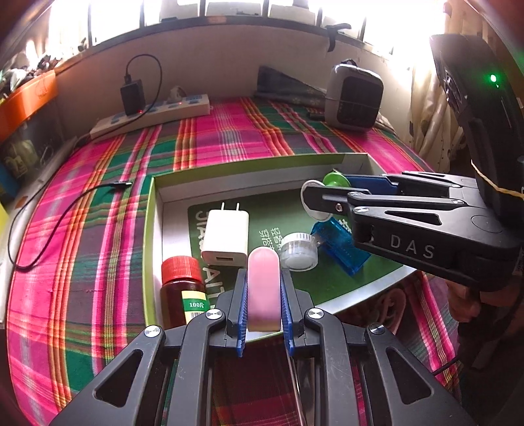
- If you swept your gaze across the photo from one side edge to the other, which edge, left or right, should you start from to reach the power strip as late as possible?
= right
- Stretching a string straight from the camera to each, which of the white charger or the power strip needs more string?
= the power strip
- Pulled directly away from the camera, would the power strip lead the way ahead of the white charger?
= yes
